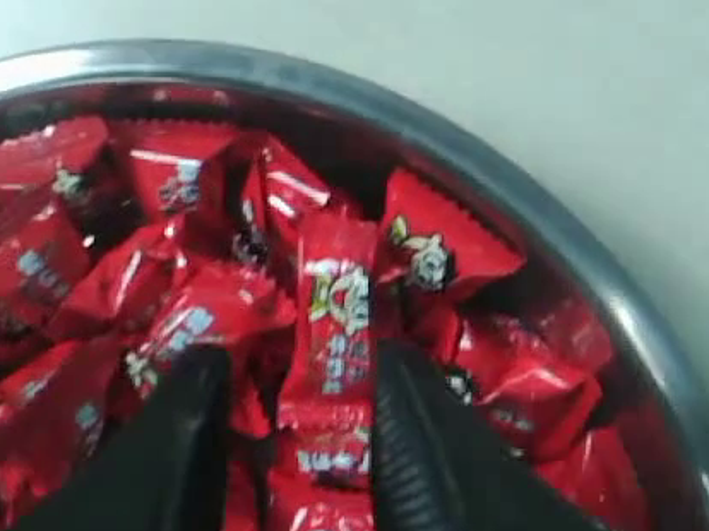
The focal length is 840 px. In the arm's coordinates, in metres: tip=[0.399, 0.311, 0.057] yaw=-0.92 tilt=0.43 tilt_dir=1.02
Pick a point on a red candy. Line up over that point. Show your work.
Red candy: at (451, 256)
Where the gripper would land: (334, 355)
Error right in the image ≈ 0.022 m
Error up in the image ≈ 0.019 m
Image right, in the arm's axes = (cos(yaw), sin(yaw)) = (cos(-0.92), sin(-0.92)) = (0.606, -0.796)
Image up, in the arm's axes = (-sin(yaw), cos(yaw)) = (0.796, 0.606)
Move = error right × image right + error up × image up = 0.022 × (0.606, -0.796) + 0.019 × (0.796, 0.606) = (0.028, -0.006) m
Goal = tip + move = (0.399, 0.311) + (0.028, -0.006) = (0.427, 0.305) m
Length of the move = √(0.028² + (-0.006)²) = 0.029 m
Lined up to begin with (within 0.02 m)? 0.029 ≥ 0.02, so no
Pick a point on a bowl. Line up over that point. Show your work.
Bowl: at (360, 129)
Where the gripper would land: (334, 355)
Error right in the image ≈ 0.005 m
Error up in the image ≈ 0.044 m
Image right, in the arm's axes = (cos(yaw), sin(yaw)) = (cos(-0.92), sin(-0.92)) = (0.606, -0.796)
Image up, in the arm's axes = (-sin(yaw), cos(yaw)) = (0.796, 0.606)
Move = error right × image right + error up × image up = 0.005 × (0.606, -0.796) + 0.044 × (0.796, 0.606) = (0.038, 0.023) m
Goal = tip + move = (0.399, 0.311) + (0.038, 0.023) = (0.437, 0.334) m
Length of the move = √(0.038² + 0.023²) = 0.044 m
Lined up to begin with (within 0.02 m)? 0.044 ≥ 0.02, so no
